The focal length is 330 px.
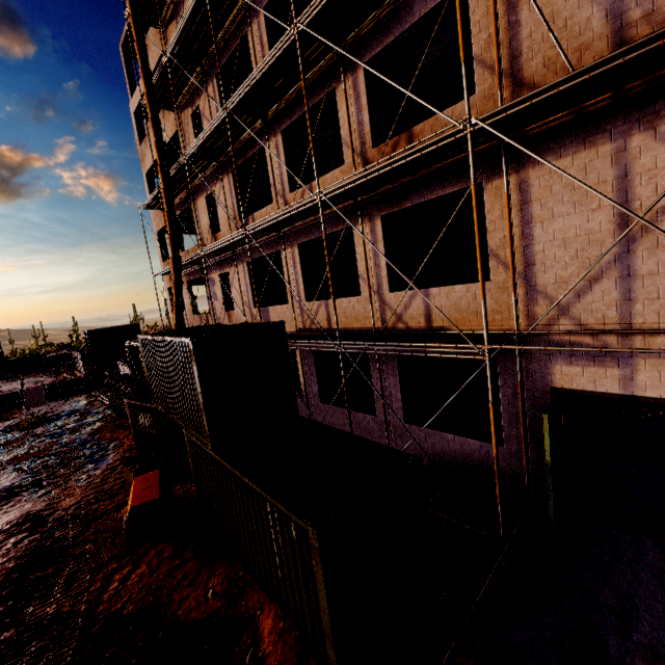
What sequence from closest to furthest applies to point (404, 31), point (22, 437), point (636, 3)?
point (636, 3)
point (404, 31)
point (22, 437)

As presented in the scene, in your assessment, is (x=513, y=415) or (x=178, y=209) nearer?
(x=513, y=415)

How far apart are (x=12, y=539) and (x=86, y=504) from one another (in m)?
1.75

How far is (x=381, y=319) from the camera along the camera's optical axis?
1012 cm

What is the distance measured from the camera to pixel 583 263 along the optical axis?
6285 mm

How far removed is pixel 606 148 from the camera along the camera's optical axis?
577 cm

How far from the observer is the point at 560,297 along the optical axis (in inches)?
256

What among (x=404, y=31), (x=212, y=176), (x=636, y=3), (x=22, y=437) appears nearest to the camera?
(x=636, y=3)

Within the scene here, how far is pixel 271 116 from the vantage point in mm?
11789

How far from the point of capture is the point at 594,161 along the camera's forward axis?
591 cm

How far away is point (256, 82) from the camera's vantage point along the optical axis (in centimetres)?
1005

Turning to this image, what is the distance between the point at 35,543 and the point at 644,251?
50.9ft

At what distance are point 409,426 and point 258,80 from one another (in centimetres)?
1137

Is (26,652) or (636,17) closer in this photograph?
(636,17)

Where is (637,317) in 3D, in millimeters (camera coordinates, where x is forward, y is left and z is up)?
(5867, -5381, 266)

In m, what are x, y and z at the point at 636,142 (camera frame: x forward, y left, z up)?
(5.49, -5.02, 3.13)

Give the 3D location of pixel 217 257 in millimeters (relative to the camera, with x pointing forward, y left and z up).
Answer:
(16891, 5833, 3827)

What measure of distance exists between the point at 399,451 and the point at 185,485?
794 cm

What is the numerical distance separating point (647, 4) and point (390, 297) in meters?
6.90

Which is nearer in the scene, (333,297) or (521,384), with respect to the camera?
(521,384)

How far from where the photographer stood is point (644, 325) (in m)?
5.82

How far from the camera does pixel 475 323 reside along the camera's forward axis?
8016 mm

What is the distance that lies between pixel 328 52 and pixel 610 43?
6729 mm
